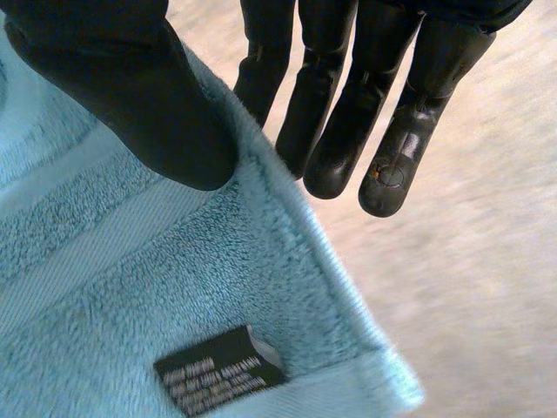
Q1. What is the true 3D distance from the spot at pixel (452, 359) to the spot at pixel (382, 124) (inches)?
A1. That's roughly 20.5 in.

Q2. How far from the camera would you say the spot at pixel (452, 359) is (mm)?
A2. 721 mm or so.

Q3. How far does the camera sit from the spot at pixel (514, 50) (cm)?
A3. Roughly 52.1 cm from the viewpoint.

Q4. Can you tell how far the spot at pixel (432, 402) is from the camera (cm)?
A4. I'd estimate 76.9 cm.

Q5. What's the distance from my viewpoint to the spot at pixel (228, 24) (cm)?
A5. 59.1 cm from the camera.

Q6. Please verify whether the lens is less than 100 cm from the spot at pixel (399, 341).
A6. yes

